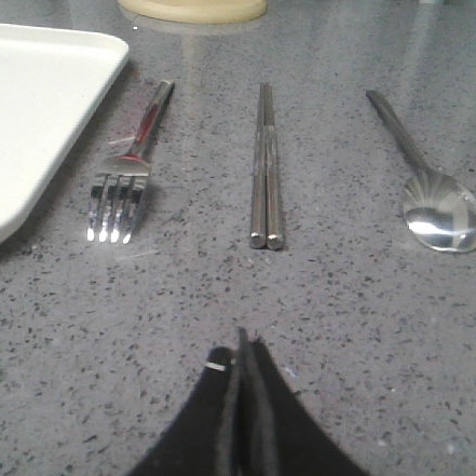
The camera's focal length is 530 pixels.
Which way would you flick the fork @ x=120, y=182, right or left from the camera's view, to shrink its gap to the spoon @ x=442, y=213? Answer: right
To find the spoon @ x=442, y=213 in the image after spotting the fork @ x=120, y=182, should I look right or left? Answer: right
